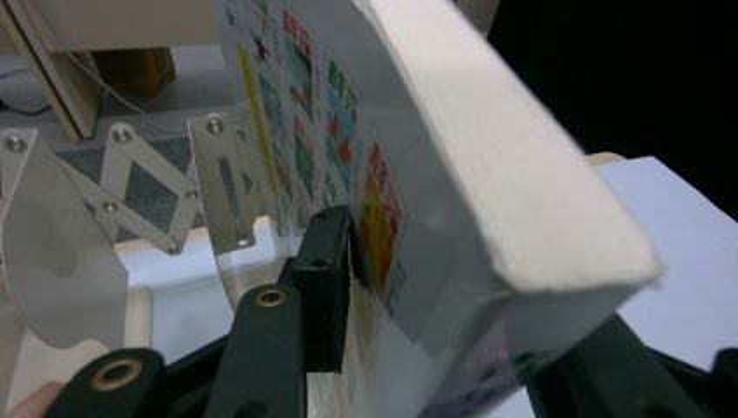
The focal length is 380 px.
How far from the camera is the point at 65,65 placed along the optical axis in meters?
1.270

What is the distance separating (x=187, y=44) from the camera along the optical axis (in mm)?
1278

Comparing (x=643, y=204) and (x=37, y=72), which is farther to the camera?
(x=37, y=72)

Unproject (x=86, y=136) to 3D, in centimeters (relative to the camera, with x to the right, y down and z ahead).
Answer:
(-104.8, -27.0, 139.1)

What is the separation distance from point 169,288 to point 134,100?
1.614 m

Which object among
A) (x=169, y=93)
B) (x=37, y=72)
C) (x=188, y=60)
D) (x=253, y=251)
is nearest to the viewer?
(x=253, y=251)

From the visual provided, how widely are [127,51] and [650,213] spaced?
1.760 meters

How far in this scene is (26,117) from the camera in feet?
4.733

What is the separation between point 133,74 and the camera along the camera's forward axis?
154.3 cm

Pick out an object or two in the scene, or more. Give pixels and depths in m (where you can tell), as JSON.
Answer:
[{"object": "metal scissor-type bookend", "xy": [218, 201], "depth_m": 0.267}, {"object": "colourful cover", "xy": [348, 148]}]

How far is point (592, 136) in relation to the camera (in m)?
1.308

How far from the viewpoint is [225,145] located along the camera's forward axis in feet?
0.782

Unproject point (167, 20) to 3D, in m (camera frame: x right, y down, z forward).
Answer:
(-0.643, -0.608, 1.203)

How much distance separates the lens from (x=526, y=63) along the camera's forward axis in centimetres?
136.3

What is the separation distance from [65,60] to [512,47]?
1562 millimetres

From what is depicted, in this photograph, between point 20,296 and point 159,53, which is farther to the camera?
point 159,53

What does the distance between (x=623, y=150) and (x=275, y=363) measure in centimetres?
145.4

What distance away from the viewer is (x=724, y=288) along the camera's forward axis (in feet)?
1.214
